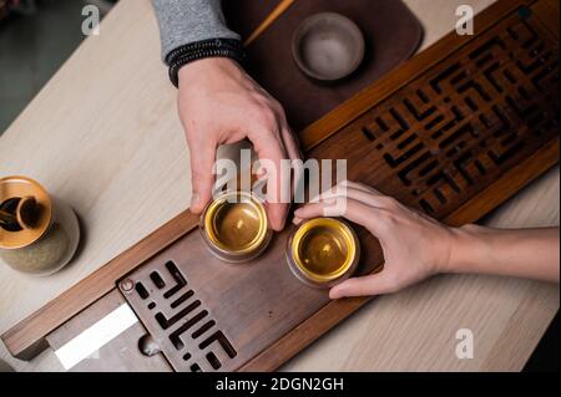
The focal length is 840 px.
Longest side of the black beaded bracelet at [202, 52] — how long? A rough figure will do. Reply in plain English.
My estimate is 0.07 meters.

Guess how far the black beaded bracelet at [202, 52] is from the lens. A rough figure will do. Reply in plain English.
It's 0.77 meters away.

